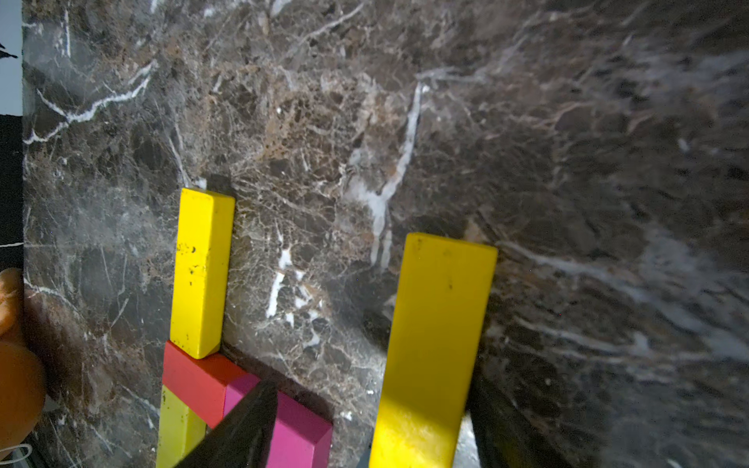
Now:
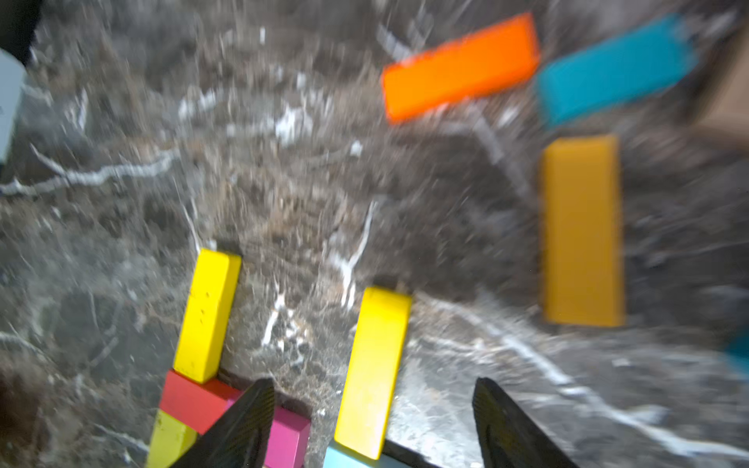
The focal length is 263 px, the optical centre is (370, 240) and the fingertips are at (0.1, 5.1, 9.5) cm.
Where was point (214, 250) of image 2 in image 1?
[202, 192]
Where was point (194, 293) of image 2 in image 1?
[180, 248]
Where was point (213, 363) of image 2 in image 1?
[211, 336]
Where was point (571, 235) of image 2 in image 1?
out of view
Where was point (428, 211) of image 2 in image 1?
[532, 85]
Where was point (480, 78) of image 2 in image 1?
out of view
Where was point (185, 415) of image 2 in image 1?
[187, 395]
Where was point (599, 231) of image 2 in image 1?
out of view
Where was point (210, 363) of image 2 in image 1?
[206, 337]
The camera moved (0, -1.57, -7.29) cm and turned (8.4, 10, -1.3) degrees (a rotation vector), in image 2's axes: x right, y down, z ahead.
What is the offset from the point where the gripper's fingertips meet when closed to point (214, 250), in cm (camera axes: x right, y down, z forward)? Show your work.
Match in image 1: (202, 192)
Lens distortion: small
Without the rotation = (202, 192) rotated by (-8.4, -10, 1.3) degrees = (133, 222)
Shift in x = 133 − 214 = -81 px
Pixels from centre = 133 − 370 = -237 px
Depth = (focal length × move right − pixels from centre × move ahead) / shift = (263 × 0 − (-237) × (-7.29)) / (-81) = (0 − 1727.73) / (-81) = -1727.73 / (-81) = 21.3 cm
Right of the camera = (x − centre x) × depth / focal length = (214 − 370) × 21.3 / 263 = -12.6 cm
Down from the camera = (y − centre y) × depth / focal length = (250 − 240) × 21.3 / 263 = 0.8 cm
From the fingertips = (right, down, depth) − fingertips = (-12.6, 0.8, 21.3) − (0.1, 5.1, 9.5) = (-12.7, -4.3, 11.8) cm
Between the fingers? no
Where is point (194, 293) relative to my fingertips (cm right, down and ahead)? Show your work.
Match in image 1: (180, 248)
Lens distortion: small
Without the rotation = (180, 248) rotated by (-8.4, -10, 1.3) degrees = (94, 286)
Shift in x = 94 − 194 = -100 px
Pixels from centre = 94 − 370 = -276 px
Depth = (focal length × move right − pixels from centre × move ahead) / shift = (263 × 0 − (-276) × (-7.29)) / (-100) = (0 − 2012.04) / (-100) = -2012.04 / (-100) = 20.1 cm
Right of the camera ≈ -13.5 cm
Down from the camera ≈ 3.8 cm
From the fingertips = (right, down, depth) − fingertips = (-13.5, 3.8, 20.1) − (0.1, 5.1, 9.5) = (-13.6, -1.3, 10.6) cm
Between the fingers? no
